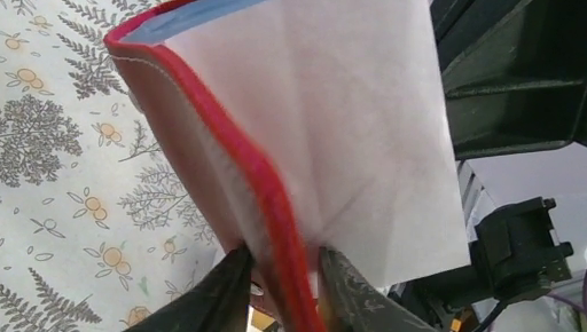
- deeper object, the spot at (169, 196) vs the white leaf seen at (334, 126): the spot at (169, 196)
- estimated depth of the spot at (16, 229): 0.273 m
- range to the spot at (454, 270): 0.525 m
- which farther the spot at (576, 127) vs the spot at (557, 239): the spot at (557, 239)
